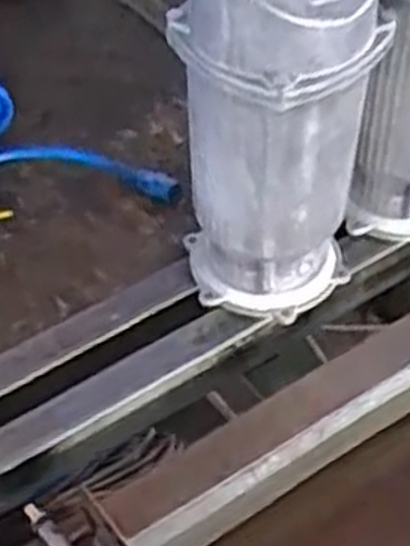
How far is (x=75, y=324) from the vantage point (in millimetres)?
829

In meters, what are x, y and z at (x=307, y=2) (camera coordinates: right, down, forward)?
(0.062, -0.164, 0.631)

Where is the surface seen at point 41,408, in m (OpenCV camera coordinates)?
(-0.128, 0.106, 0.766)

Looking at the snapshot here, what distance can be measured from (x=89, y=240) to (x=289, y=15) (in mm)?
318

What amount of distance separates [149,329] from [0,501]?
190 mm

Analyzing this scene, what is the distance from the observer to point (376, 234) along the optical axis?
2.922ft

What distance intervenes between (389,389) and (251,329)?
0.123 metres

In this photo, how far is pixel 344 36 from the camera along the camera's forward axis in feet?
2.144

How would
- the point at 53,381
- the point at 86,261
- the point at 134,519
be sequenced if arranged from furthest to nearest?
the point at 86,261 > the point at 53,381 > the point at 134,519

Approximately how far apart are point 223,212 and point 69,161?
23.8 centimetres

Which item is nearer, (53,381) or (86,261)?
(53,381)

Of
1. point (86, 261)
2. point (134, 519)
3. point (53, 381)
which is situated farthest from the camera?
point (86, 261)

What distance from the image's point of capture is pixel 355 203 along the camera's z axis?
875 mm

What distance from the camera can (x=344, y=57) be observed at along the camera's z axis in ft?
2.166

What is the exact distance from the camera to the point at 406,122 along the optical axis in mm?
814

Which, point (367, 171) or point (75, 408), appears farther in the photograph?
point (367, 171)

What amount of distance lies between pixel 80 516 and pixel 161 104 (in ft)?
1.570

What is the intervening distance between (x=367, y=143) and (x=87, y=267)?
0.257 m

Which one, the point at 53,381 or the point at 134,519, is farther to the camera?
the point at 53,381

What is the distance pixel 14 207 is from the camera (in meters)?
0.921

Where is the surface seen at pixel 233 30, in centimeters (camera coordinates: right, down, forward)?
(1.8, -15.1, 64.8)

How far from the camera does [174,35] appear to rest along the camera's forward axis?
0.704 meters

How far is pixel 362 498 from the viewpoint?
0.836 meters
